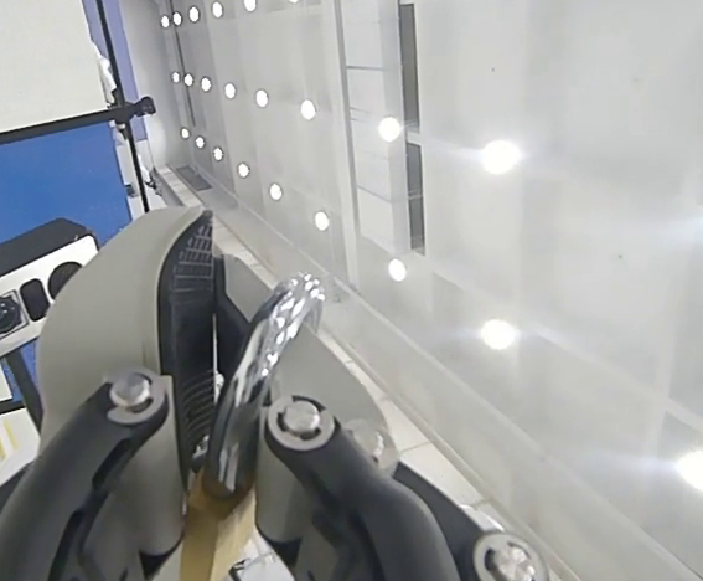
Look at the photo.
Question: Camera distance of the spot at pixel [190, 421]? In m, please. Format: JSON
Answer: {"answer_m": 0.11}

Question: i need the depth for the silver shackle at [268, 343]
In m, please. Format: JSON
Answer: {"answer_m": 0.11}

